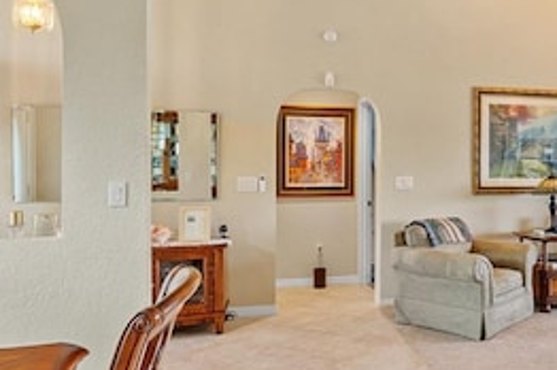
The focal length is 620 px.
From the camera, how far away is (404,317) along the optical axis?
16.5 feet

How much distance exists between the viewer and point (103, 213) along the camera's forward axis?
3.18 metres

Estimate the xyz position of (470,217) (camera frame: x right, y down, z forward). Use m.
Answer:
(1.85, 0.32, 5.69)

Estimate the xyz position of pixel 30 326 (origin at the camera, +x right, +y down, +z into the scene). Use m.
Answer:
(-1.07, 0.64, 3.18)

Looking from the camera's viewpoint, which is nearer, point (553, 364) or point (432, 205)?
point (553, 364)

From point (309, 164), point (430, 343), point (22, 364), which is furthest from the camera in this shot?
point (309, 164)

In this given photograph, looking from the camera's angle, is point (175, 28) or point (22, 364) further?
point (175, 28)

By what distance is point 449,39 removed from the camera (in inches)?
222

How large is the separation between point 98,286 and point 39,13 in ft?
7.96

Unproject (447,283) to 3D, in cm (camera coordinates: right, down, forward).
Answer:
(133, 77, 466)

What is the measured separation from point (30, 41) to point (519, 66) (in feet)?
13.8

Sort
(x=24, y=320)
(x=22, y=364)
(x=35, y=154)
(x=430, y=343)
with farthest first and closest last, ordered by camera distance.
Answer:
1. (x=35, y=154)
2. (x=430, y=343)
3. (x=24, y=320)
4. (x=22, y=364)

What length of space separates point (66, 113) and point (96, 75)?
0.22 meters

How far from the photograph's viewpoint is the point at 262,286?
565cm

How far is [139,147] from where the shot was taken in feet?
10.4

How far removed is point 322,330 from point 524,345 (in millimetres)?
1607

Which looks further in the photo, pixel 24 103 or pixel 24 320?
pixel 24 103

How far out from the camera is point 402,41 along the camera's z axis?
5.62m

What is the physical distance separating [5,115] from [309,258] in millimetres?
3197

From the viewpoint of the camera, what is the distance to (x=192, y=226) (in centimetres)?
532

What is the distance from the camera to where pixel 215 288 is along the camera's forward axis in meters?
5.13

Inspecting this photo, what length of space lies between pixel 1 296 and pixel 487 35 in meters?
4.51

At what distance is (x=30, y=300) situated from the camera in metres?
3.18
